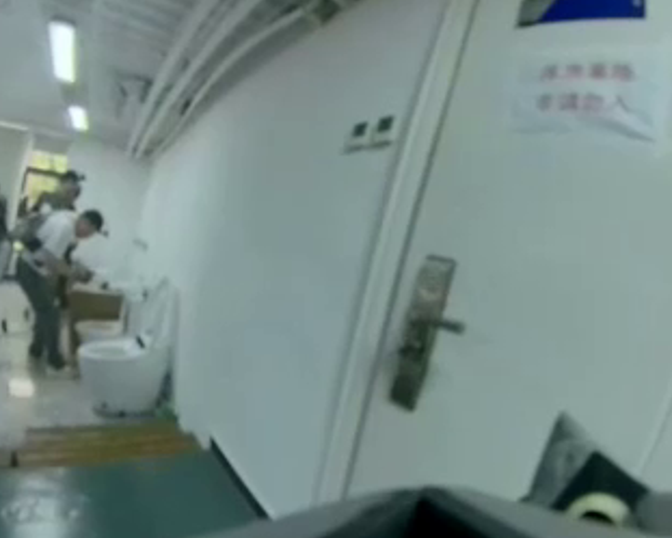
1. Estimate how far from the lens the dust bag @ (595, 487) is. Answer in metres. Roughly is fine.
Estimated at 0.14m.
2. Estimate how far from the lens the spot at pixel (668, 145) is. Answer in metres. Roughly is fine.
Estimated at 0.35m.
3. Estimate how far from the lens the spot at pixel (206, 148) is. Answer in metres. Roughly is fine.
Estimated at 2.53m.
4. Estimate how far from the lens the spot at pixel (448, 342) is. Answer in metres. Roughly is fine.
Estimated at 0.60m.
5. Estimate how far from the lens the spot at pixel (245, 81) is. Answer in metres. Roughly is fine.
Estimated at 2.18m.
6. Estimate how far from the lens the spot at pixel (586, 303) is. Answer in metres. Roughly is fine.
Estimated at 0.41m.
